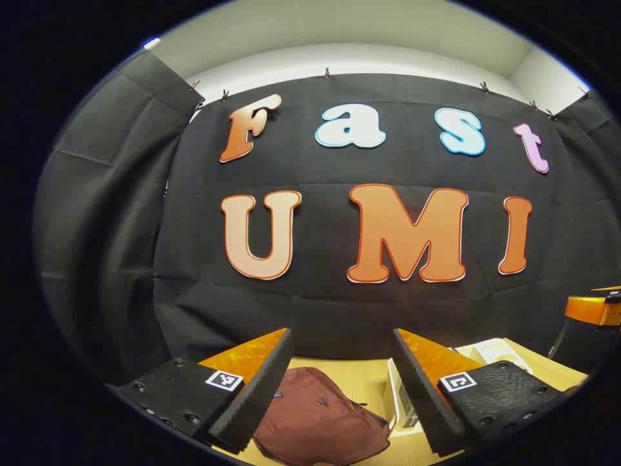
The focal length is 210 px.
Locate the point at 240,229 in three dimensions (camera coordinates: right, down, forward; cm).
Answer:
(-21.1, -1.3, 59.6)

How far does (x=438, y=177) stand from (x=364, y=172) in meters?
0.203

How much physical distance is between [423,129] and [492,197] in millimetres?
293

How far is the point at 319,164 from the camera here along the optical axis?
539mm

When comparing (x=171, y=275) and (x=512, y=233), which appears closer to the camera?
(x=512, y=233)

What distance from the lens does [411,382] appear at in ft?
0.219

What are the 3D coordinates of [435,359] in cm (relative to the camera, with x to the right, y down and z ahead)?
(6.1, 7.4, 7.3)

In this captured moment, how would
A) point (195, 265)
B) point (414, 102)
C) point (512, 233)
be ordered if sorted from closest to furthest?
point (512, 233) < point (414, 102) < point (195, 265)

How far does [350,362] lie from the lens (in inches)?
20.54

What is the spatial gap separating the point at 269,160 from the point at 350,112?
0.972 ft

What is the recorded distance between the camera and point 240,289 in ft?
1.991

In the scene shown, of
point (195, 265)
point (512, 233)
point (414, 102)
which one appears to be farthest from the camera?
point (195, 265)

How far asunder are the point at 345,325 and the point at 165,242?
2.332 feet

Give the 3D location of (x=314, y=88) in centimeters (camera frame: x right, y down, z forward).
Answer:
(-0.9, -57.7, 56.6)

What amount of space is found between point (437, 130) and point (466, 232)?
0.338 m

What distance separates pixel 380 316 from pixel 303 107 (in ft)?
2.507

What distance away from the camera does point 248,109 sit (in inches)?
24.25

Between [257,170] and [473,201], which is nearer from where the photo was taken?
[473,201]

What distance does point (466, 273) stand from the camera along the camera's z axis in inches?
16.86

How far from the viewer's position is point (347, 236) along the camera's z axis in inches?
20.11

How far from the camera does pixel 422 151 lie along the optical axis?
1.531ft

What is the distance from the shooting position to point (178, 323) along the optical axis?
624 mm
